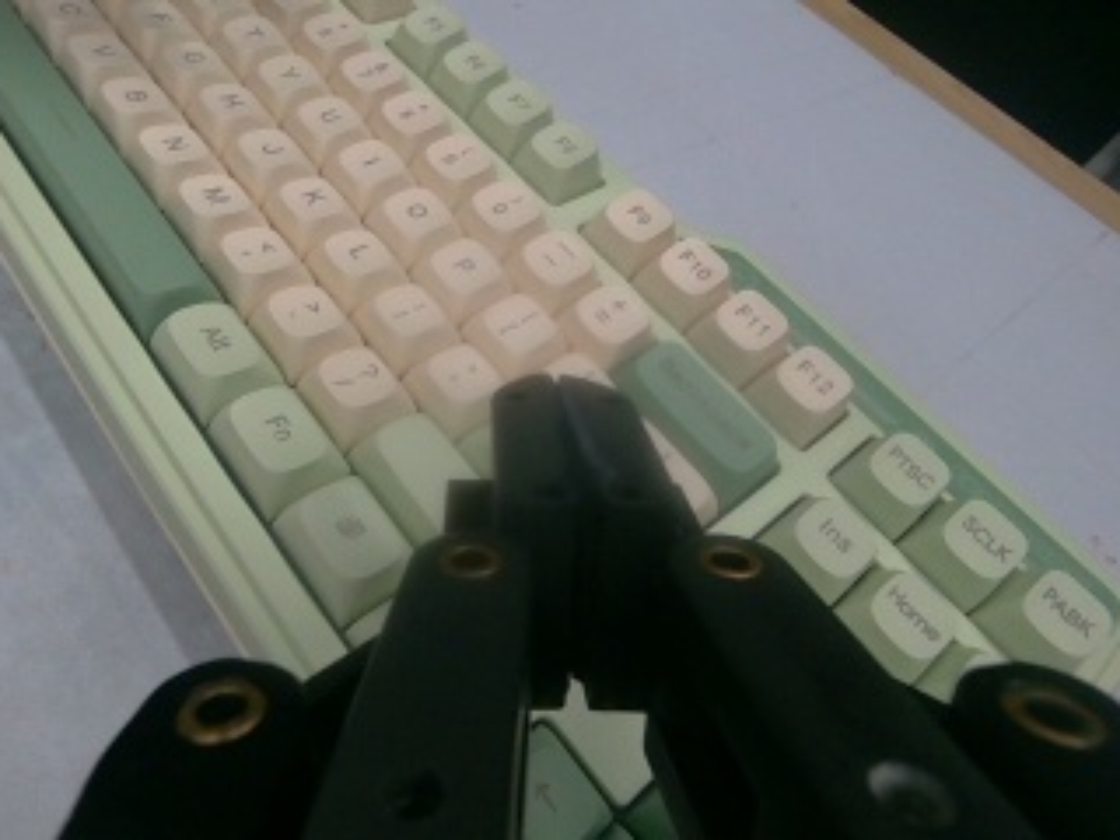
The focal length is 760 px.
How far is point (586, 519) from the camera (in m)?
0.080
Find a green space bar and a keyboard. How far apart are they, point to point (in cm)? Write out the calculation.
Green space bar: at (152, 271), depth: about 15.2 cm
Keyboard: at (320, 232), depth: about 16.9 cm
Difference in the image plane: about 3.2 cm
Depth difference = 16.9 - 15.2 = 1.7 cm
Distance = sqrt(difference in the image plane^2 + depth difference^2) = sqrt(3.2^2 + 1.7^2) = 3.6 cm
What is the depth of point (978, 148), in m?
0.345
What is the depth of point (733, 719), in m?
0.060
